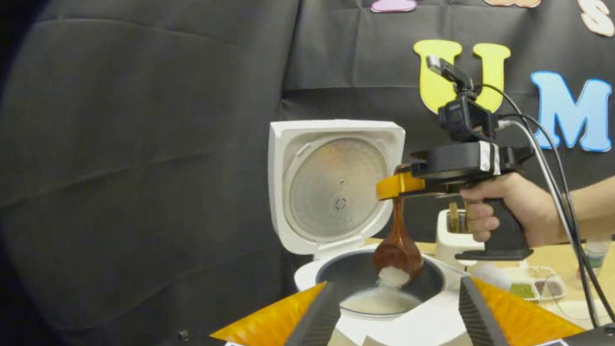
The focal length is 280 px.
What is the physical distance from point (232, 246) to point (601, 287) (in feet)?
3.65

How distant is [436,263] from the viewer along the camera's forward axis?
42.5cm

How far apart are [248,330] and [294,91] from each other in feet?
3.28

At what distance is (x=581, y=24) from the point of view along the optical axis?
0.47m

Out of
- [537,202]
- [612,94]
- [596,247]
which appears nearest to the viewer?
[537,202]

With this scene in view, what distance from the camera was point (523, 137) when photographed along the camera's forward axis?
0.69m

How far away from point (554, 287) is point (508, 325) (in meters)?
0.66

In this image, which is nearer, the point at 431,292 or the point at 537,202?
the point at 537,202

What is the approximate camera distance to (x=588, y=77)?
513 mm

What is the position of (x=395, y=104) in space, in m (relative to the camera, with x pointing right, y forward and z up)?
(0.290, 0.869, 0.268)

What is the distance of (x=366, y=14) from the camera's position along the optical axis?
87.4cm

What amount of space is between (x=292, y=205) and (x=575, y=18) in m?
1.23

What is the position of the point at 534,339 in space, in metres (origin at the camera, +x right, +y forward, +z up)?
(0.073, 0.054, -0.071)

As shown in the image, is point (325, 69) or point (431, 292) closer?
point (431, 292)

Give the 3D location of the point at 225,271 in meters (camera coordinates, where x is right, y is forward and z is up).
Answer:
(-0.302, 0.857, -0.368)

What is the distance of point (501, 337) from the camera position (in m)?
0.06

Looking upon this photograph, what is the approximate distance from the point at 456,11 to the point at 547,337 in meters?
1.11

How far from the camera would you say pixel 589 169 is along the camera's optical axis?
22.14 inches

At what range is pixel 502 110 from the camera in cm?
72.1

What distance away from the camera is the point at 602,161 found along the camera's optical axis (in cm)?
52.5

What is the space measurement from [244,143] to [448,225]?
689 mm

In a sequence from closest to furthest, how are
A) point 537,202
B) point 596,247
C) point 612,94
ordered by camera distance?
1. point 537,202
2. point 596,247
3. point 612,94
